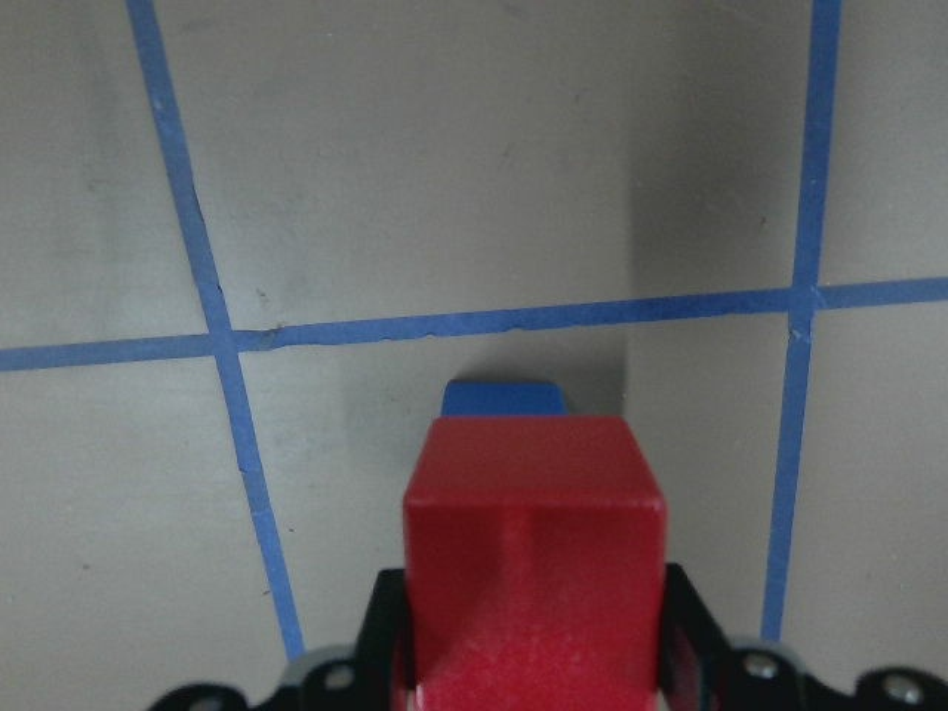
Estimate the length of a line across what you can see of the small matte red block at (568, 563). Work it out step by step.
Physical size ~ 4.9 cm
Opposite edges: (406, 563), (662, 563)
Size in the image = 662 - 406 = 256 px
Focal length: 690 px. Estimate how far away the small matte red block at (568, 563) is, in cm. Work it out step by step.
Distance from the camera = focal length * physical size / size in the image = 690 * 4.9 / 256 = 13.2 cm
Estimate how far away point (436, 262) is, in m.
0.274
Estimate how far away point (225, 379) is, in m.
0.296
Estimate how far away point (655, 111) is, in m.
0.251
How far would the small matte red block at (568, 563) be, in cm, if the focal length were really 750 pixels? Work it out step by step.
Distance from the camera = focal length * physical size / size in the image = 750 * 4.9 / 256 = 14.4 cm
